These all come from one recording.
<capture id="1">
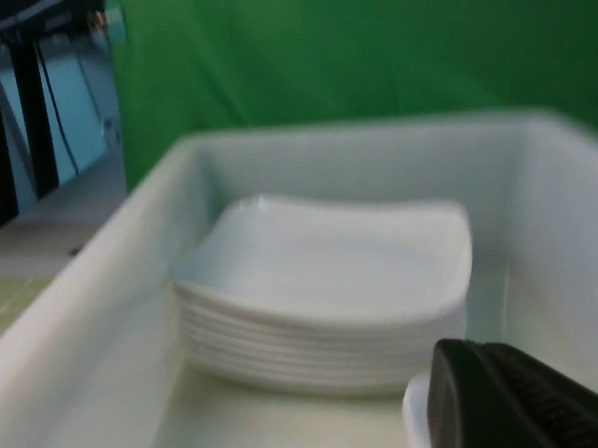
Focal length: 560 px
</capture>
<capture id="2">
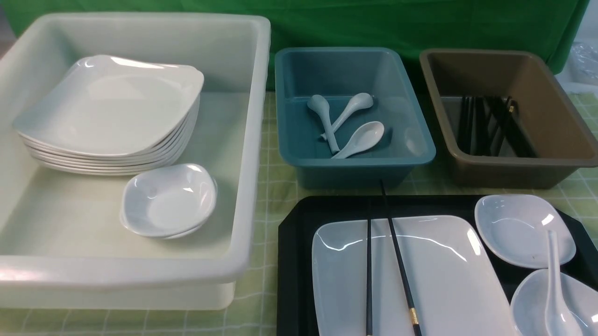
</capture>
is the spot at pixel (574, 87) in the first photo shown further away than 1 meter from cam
Nope
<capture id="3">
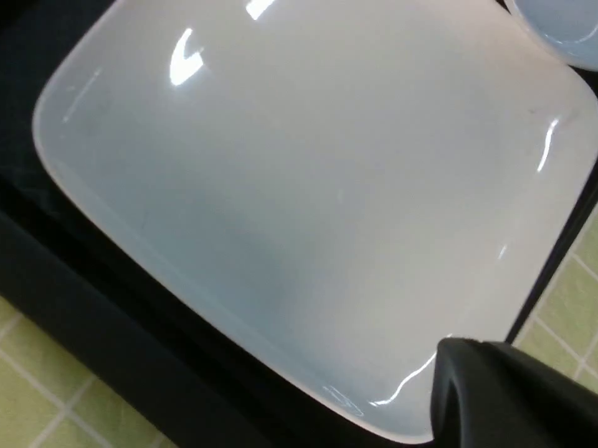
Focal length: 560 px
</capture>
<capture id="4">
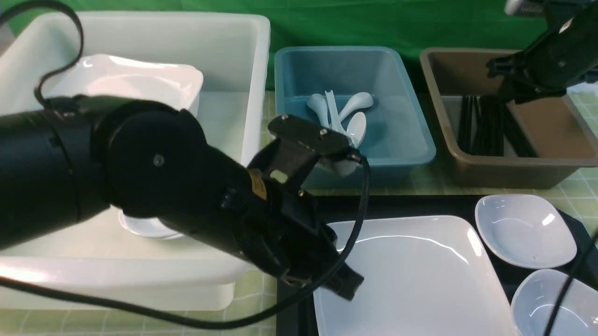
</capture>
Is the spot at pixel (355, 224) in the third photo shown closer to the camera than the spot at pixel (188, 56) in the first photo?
Yep
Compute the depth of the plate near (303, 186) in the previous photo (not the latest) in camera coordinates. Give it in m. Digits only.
0.280
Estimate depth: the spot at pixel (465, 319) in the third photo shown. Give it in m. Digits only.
0.292
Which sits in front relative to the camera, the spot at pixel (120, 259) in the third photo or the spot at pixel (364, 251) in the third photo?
spot at pixel (120, 259) in the third photo
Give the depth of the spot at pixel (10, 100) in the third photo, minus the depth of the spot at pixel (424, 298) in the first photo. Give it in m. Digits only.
-0.190
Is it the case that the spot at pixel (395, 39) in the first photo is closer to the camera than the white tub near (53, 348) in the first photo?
Nope
